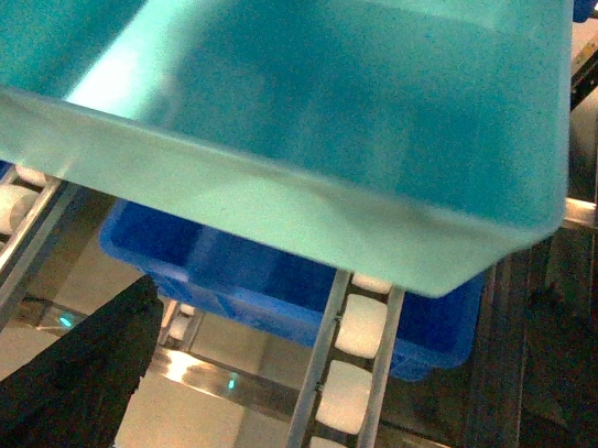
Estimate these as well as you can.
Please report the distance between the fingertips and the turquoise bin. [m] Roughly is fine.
0.23
